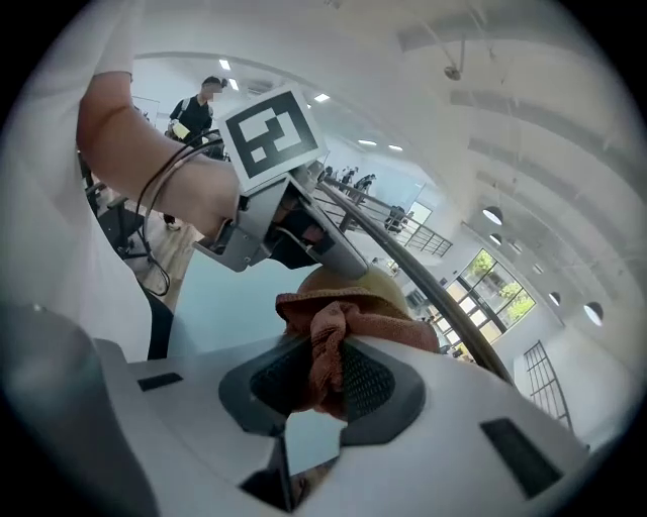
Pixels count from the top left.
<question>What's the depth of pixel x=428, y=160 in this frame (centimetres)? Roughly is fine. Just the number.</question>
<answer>274</answer>
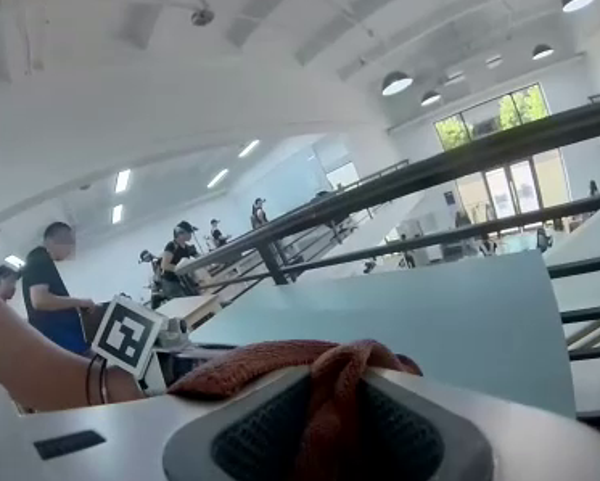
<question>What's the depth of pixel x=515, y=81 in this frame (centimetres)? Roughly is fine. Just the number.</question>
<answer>417</answer>
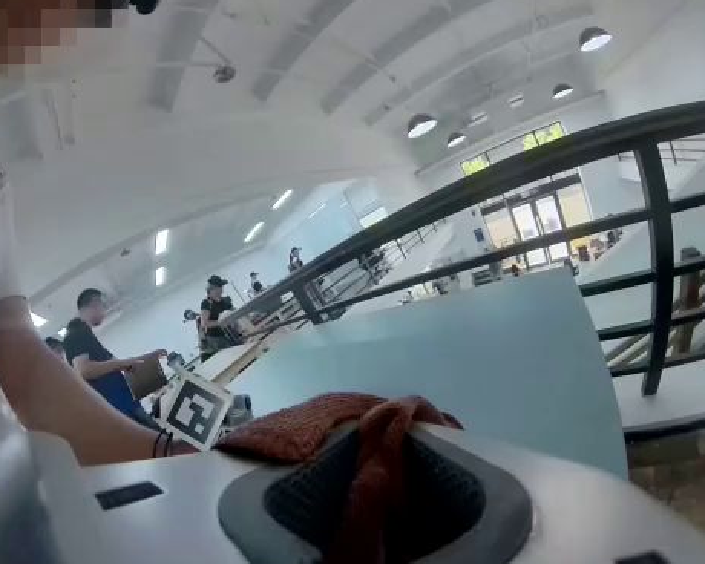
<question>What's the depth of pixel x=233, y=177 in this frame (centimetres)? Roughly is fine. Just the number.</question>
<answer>281</answer>
